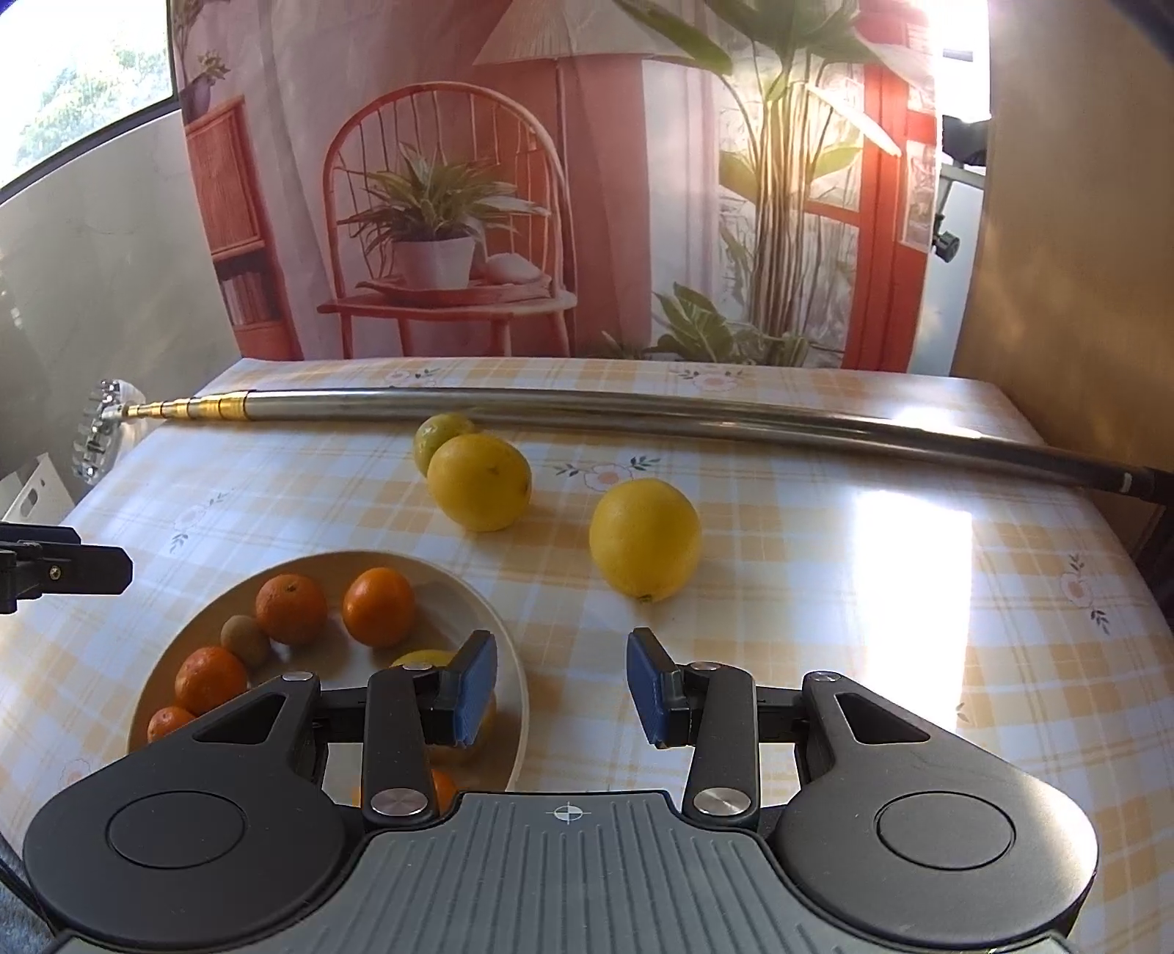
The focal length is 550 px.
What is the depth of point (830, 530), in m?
0.297
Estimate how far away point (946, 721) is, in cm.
19.3
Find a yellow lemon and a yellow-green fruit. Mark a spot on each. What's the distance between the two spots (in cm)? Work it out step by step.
Yellow lemon: at (478, 478), depth ≈ 29.3 cm
Yellow-green fruit: at (646, 528), depth ≈ 24.4 cm
Offset across the image ≈ 8.6 cm
Depth offset = 29.3 − 24.4 = 4.9 cm
Total distance = √(offset across the image² + depth offset²) = √(8.6² + 4.9²) = 9.9 cm
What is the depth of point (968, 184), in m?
0.583
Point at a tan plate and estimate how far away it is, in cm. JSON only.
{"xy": [450, 607], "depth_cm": 25.7}
